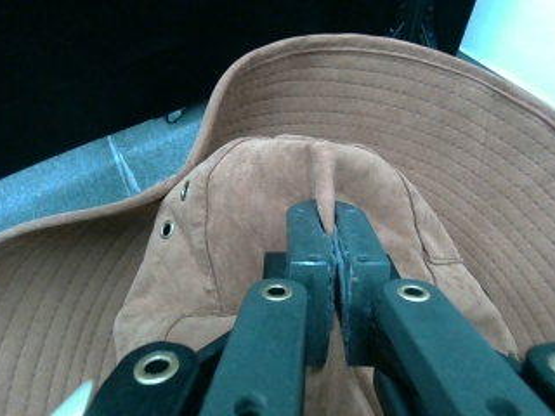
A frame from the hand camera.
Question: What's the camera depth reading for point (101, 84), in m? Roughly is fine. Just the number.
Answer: 1.3

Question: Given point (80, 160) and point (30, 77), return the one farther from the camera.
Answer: point (80, 160)

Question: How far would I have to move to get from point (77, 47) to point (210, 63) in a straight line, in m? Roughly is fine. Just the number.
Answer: 0.4

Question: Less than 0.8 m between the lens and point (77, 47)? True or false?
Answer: false

